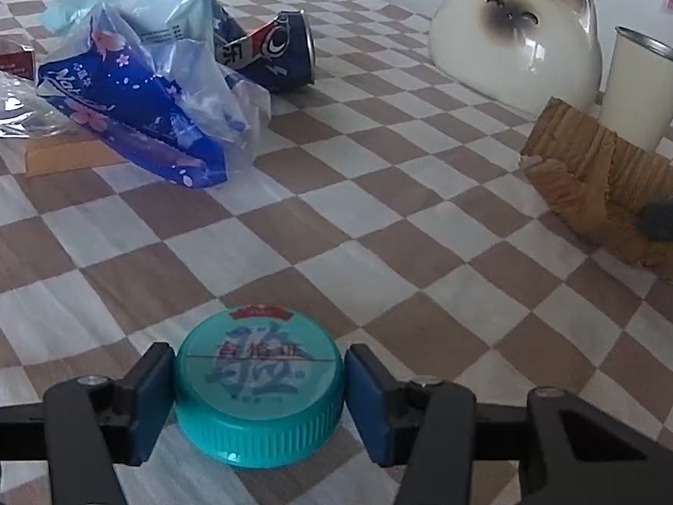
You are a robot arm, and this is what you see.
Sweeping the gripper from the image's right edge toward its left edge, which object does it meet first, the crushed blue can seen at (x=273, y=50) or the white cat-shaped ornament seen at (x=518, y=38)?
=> The white cat-shaped ornament
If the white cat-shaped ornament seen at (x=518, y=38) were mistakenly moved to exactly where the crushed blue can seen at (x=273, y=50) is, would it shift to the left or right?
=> Left
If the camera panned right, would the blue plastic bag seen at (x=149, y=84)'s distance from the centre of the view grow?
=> Yes
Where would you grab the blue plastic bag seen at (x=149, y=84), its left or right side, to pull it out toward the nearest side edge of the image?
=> Left
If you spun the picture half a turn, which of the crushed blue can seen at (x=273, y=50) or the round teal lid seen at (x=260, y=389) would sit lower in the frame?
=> The crushed blue can
